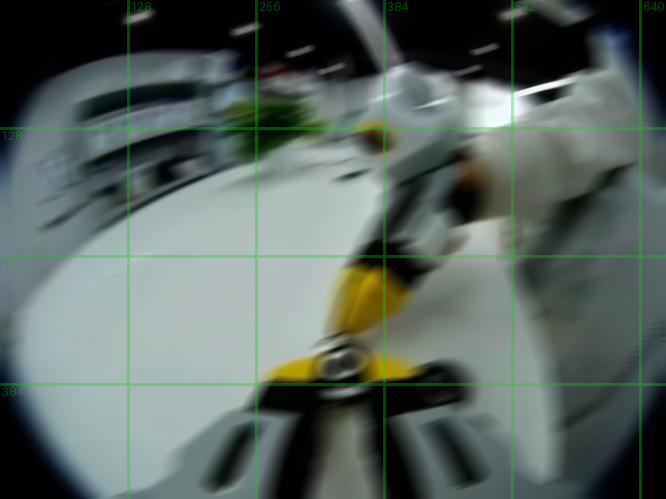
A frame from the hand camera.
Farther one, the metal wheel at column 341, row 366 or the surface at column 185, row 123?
The surface at column 185, row 123.
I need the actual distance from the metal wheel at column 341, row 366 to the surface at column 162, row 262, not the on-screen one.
About 32.2cm.
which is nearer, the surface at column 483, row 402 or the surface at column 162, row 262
The surface at column 483, row 402.
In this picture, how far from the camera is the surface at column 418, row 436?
About 4.4cm.
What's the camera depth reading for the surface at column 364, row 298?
About 12.2cm.
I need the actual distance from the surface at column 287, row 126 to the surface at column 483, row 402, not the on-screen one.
About 76.5cm.
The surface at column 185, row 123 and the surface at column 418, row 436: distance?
About 244.8cm.
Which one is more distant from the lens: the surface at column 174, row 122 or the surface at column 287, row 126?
The surface at column 174, row 122.
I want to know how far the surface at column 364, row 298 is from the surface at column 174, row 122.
About 236.3cm.
